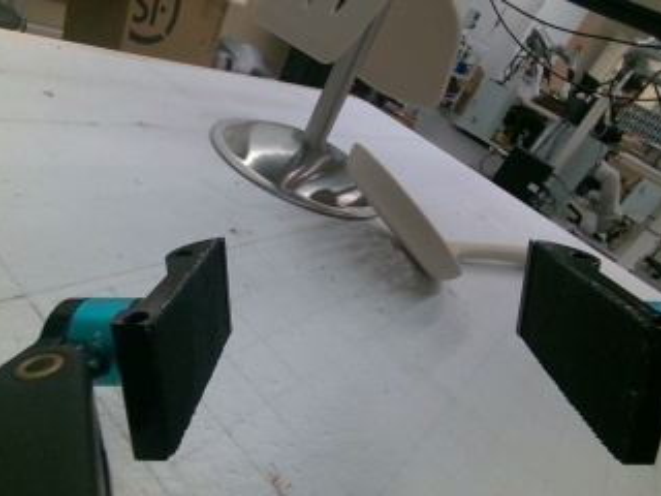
Camera distance of pixel (471,127)? (in centimeters)

422.9

what is the distance from camera to pixel (597,50) minus the distance to pixel (418,321)
(in centimeters)

313.9

What is the depth value of pixel (162,172)? (in centimeters)

26.0

Which is further off, pixel (455,360) or pixel (519,226)?

pixel (519,226)

does the camera sit more than 9.8 centimeters from pixel (639,451)
Reply YES or NO.

NO

